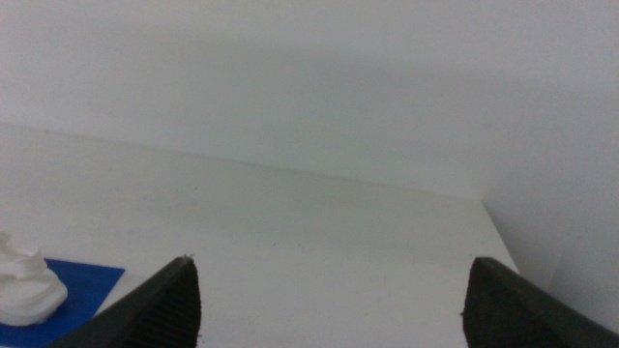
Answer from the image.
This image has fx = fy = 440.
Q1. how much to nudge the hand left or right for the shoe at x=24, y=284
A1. Roughly 22.1 centimetres to the left for the shoe at x=24, y=284.

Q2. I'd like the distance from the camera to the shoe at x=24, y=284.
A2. The shoe at x=24, y=284 sits about 33.1 centimetres away.

